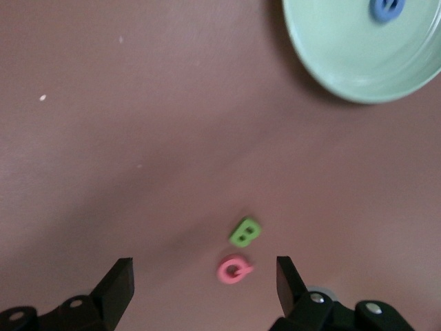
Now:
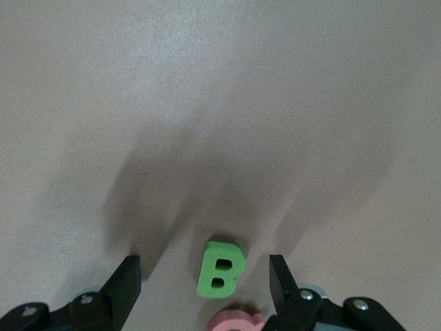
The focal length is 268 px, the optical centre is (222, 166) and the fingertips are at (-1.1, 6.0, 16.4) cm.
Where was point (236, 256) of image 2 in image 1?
[257, 228]
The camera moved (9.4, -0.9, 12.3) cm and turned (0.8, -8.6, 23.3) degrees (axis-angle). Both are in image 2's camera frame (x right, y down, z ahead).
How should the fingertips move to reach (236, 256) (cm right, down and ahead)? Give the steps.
Match in image 1: (257, 228)
Lens distortion: small
With the camera's turn undone = (257, 228) rotated by (-0.8, 8.6, -23.3) degrees = (322, 206)
Shift in x = 322 − 236 = 86 px
Pixels from centre = 322 − 222 = 100 px
Depth = (focal length × move right − pixels from centre × move ahead) ÷ shift = (268 × 9.4 − 100 × 12.3) ÷ 86 = (2519.2 − 1230) ÷ 86 = 1289.2 ÷ 86 = 15.0 cm
Right of the camera = (x − centre x) × depth ÷ focal length = (236 − 222) × 15.0 ÷ 268 = 0.8 cm
Down from the camera = (y − centre y) × depth ÷ focal length = (256 − 166) × 15.0 ÷ 268 = 5.0 cm
From the fingertips = (right, down, depth) − fingertips = (0.8, 5.0, 15.0) − (-1.1, 6.0, 16.4) = (1.9, -1.0, -1.4) cm
Between the fingers? maybe
